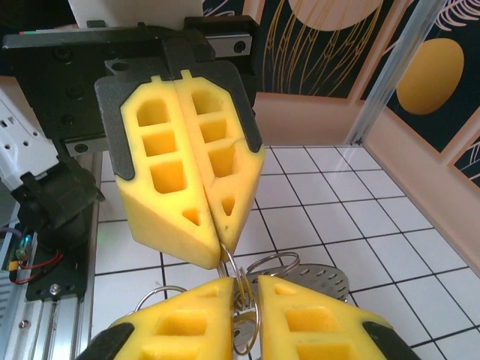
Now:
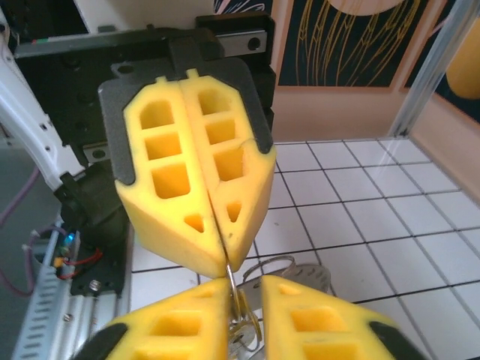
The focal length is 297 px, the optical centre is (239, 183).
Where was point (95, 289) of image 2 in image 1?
[55, 293]
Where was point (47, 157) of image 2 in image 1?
[7, 155]
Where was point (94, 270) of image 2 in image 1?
[53, 273]
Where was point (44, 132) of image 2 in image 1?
[4, 129]
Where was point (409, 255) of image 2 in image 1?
[361, 255]
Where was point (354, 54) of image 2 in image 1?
[316, 66]
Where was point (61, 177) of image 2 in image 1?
[21, 177]
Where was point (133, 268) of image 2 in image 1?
[96, 271]
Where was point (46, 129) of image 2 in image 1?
[5, 126]
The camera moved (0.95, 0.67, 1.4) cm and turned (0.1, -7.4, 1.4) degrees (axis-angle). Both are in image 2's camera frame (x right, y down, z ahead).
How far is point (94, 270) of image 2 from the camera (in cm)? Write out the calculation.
In image 1: (53, 273)
Lens distortion: small
With the camera's turn undone = (53, 273) rotated by (-0.1, 7.4, -1.4) degrees = (105, 271)
Parallax in x = 105 − 94 = 11 px
Pixels from centre = 105 − 239 = -134 px
Depth = (focal length × move right − pixels from centre × move ahead) ÷ parallax = (297 × 0.95 − (-134) × 1.4) ÷ 11 = (282.15 − (-187.6)) ÷ 11 = 469.75 ÷ 11 = 42.7 cm
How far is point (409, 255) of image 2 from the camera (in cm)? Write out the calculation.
In image 1: (361, 255)
Lens distortion: small
With the camera's turn undone = (361, 255) rotated by (-0.1, 7.4, -1.4) degrees = (411, 257)
Parallax in x = 411 − 409 = 2 px, too small to triangulate
Depth by eye ≈ 51.7 cm
